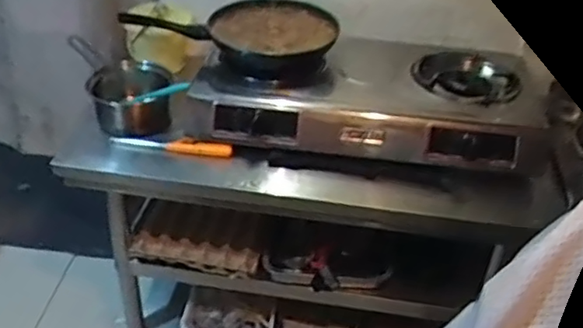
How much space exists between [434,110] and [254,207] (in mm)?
386

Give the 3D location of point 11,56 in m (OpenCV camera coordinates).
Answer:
(-0.602, -0.231, 1.337)

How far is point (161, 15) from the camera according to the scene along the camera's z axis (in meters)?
1.36

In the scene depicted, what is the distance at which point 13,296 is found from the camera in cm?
181.8

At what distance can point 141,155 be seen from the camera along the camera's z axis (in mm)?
1217

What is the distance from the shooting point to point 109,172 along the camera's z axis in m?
1.19

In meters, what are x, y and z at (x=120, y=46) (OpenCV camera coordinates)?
(-0.381, -0.263, 1.392)

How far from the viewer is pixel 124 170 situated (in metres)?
1.19

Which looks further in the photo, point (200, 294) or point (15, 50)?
point (200, 294)

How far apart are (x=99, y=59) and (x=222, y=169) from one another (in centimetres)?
43.4

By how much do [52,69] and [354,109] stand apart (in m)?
0.67

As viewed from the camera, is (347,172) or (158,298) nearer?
(347,172)

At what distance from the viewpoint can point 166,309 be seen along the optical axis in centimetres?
168.9

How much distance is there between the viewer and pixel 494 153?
44.35 inches

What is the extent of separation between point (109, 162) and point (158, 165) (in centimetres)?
9.6

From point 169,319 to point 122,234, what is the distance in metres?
0.47

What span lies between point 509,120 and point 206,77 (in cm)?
60.7

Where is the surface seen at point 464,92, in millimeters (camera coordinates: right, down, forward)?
(339, -141, 1222)

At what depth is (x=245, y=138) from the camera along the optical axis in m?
1.19

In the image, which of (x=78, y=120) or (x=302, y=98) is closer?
(x=302, y=98)

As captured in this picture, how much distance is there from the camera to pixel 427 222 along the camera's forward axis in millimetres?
1125

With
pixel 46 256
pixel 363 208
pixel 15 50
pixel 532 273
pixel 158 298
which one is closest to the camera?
pixel 532 273

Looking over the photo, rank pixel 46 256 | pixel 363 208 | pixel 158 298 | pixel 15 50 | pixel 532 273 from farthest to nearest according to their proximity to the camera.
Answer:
1. pixel 46 256
2. pixel 158 298
3. pixel 15 50
4. pixel 363 208
5. pixel 532 273
